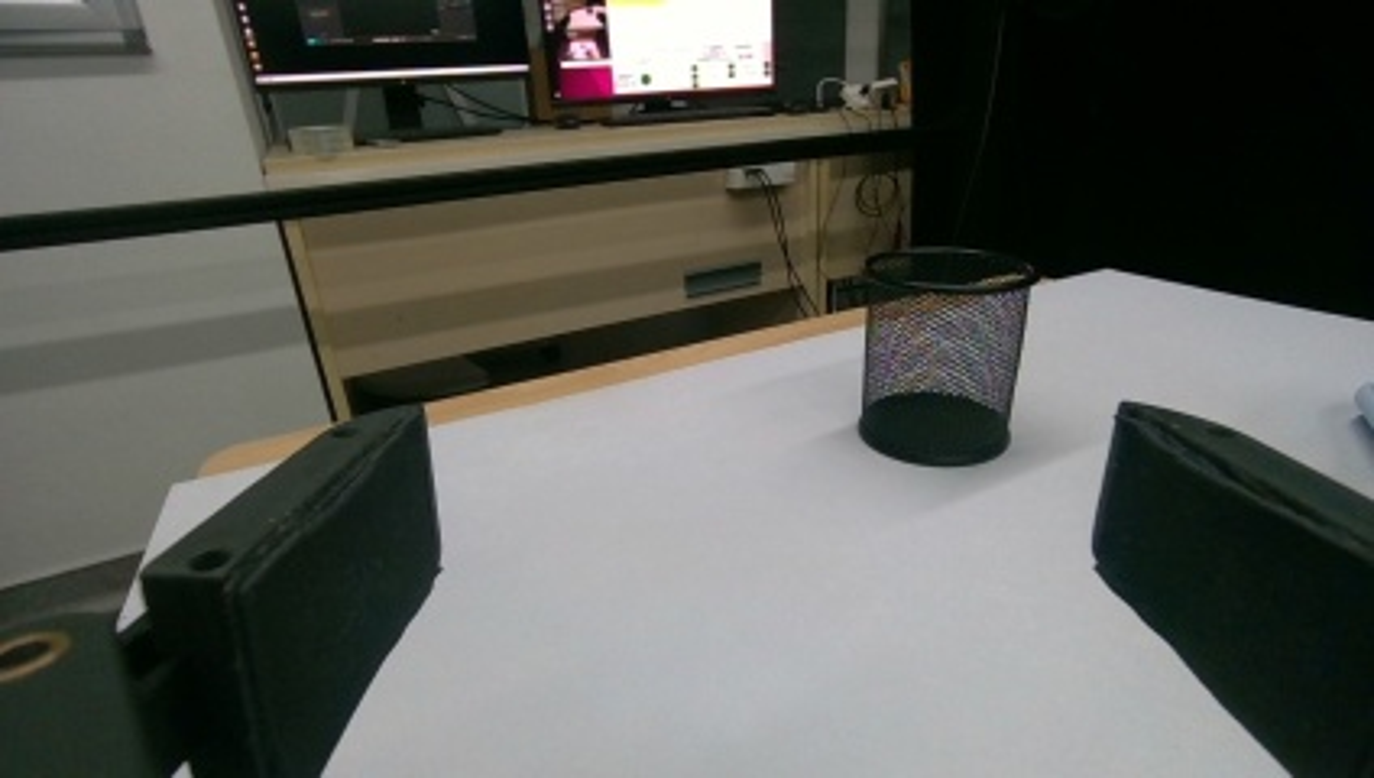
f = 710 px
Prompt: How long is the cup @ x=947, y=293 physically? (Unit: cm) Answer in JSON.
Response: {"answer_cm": 12.4}

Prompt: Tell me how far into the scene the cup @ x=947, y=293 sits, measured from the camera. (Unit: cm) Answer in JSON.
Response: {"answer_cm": 33.0}

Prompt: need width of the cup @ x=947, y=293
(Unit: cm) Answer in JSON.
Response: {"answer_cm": 7.5}

